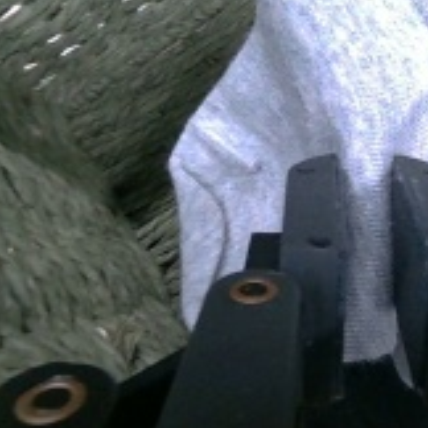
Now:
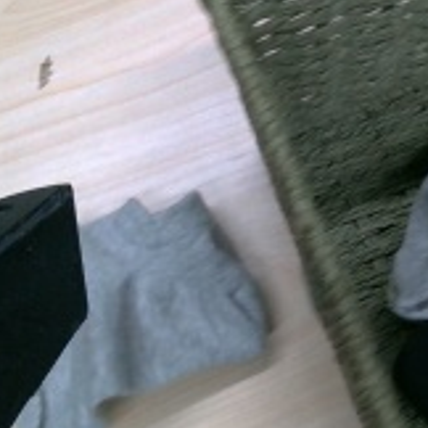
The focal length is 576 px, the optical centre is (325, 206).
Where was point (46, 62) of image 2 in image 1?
out of view
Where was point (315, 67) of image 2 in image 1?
[30, 15]
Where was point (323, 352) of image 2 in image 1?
hidden
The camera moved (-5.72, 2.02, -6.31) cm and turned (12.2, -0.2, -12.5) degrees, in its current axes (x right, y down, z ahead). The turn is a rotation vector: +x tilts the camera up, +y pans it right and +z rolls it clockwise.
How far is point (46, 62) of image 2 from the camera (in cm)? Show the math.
Match in image 1: out of view, so can't triangulate
Estimated depth ≈ 27.3 cm
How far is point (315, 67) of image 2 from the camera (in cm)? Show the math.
Match in image 1: (30, 15)
Lens distortion: small
Without the rotation = (30, 15) rotated by (-12.2, 0.2, 12.5) degrees = (81, 89)
Shift in x = 81 - 315 = -234 px
Pixels from centre = 81 - 325 = -244 px
Depth = (focal length · move right - pixels from centre · move ahead) / shift = (576 · (-5.72) - (-244) · (-6.31)) / (-234) = (-3294.72 - 1539.64) / (-234) = -4834.36 / (-234) = 20.7 cm
